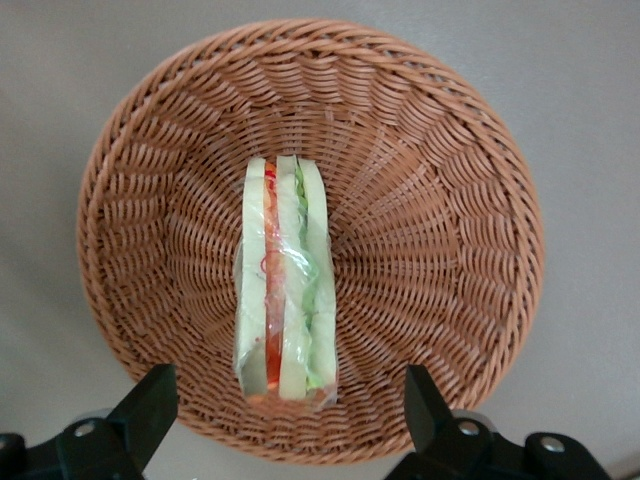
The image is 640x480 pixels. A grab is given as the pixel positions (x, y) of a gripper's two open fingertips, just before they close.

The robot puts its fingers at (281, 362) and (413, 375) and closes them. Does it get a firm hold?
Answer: No

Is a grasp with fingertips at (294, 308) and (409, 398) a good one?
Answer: No

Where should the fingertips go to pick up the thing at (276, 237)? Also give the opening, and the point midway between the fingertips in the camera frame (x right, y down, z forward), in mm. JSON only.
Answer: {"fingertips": [[220, 310], [338, 396]], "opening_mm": 80, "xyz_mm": [-23, 59, 210]}

